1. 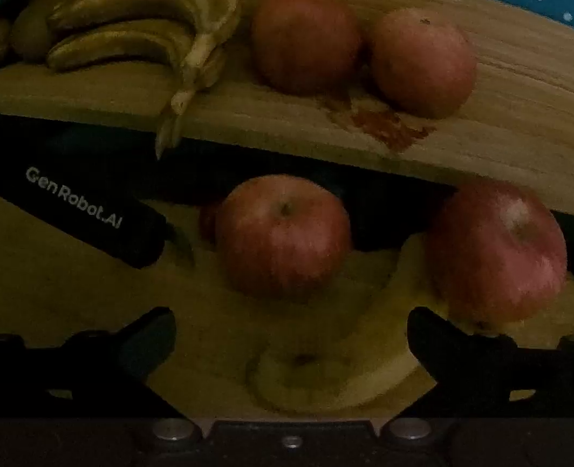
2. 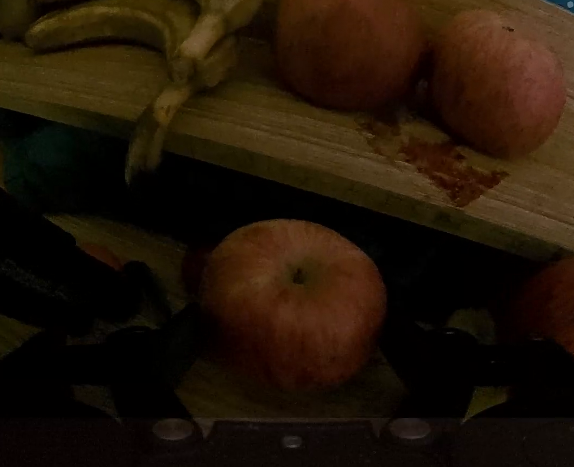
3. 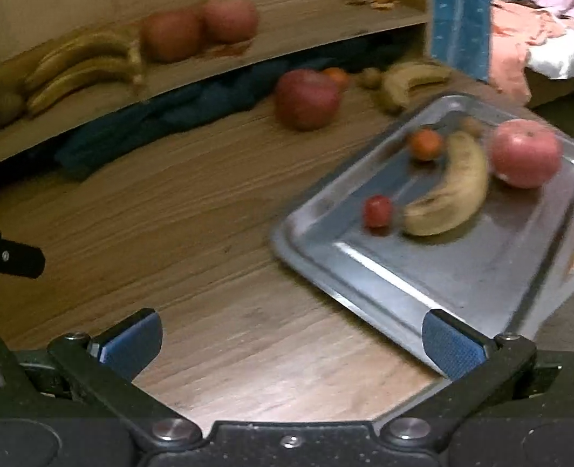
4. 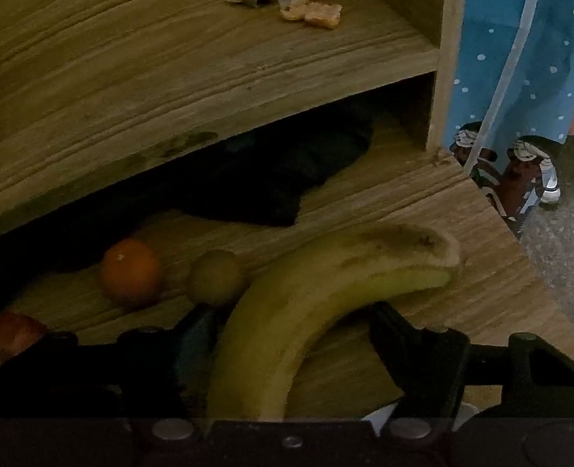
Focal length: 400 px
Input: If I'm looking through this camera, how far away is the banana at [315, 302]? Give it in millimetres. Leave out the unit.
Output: 146
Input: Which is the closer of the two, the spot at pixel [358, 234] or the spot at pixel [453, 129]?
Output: spot at pixel [358, 234]
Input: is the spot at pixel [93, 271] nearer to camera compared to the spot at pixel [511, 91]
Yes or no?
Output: yes
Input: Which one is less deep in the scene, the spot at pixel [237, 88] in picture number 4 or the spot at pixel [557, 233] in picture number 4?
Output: spot at pixel [237, 88] in picture number 4
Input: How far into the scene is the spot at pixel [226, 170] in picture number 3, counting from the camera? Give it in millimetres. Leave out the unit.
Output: 384
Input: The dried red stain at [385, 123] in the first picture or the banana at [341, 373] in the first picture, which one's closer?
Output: banana
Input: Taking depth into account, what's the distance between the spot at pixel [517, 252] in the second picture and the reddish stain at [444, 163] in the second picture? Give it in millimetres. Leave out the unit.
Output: 47
